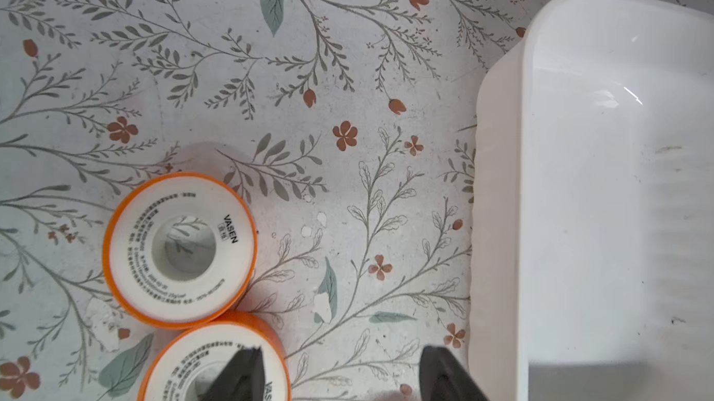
Q1. how much to nudge the hand left or right for the white storage box at column 631, row 359
(in mm)
A1. right 181 millimeters

Q2. How far must the jaws travel forward to reach the level of the white storage box at column 631, row 359, in mm?
A2. 86 millimeters

